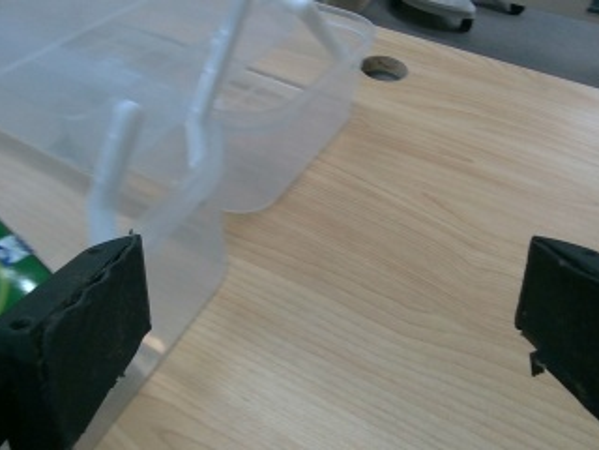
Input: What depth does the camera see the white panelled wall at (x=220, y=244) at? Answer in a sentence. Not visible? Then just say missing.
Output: missing
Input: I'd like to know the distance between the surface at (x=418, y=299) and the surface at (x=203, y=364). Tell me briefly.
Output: Best guess: 5 inches.
